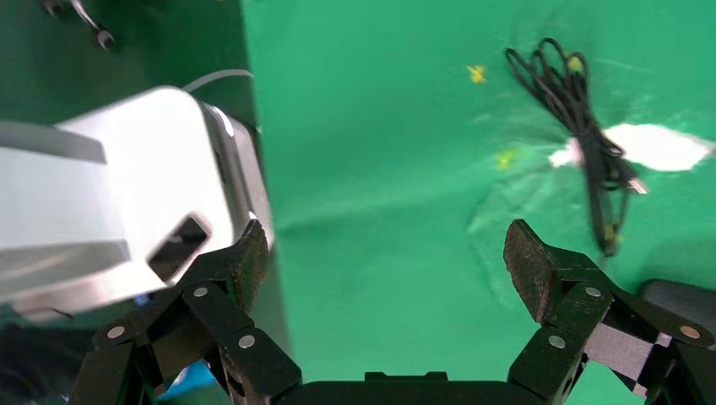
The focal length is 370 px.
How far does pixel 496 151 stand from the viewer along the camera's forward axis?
0.274m

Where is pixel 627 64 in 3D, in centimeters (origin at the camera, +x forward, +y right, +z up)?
(26.3, 19.2, 10.2)

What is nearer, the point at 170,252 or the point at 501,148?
the point at 501,148

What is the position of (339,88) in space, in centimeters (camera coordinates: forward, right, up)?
(29.2, -1.7, 9.4)

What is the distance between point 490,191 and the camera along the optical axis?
0.274 meters

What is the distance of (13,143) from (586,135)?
904 mm

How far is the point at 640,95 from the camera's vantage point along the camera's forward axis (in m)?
0.261

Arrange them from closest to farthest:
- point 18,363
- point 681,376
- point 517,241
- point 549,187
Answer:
point 681,376, point 517,241, point 549,187, point 18,363

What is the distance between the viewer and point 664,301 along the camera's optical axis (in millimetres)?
248

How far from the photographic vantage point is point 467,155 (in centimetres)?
27.7

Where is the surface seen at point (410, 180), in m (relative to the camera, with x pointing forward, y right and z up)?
(0.283, 0.038, 0.020)

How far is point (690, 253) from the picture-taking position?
0.836ft

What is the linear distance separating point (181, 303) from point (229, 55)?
1.184 metres

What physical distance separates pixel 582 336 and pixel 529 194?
0.206 metres

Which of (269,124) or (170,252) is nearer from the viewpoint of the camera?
(269,124)

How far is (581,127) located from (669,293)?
12.7cm

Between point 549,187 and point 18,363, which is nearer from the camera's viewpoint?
point 549,187

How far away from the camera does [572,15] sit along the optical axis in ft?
0.881

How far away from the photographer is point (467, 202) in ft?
0.907

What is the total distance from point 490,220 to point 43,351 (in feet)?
3.187

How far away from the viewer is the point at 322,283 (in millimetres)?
291

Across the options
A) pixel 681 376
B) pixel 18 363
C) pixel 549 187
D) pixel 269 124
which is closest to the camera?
pixel 681 376

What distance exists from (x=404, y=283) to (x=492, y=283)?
0.213ft
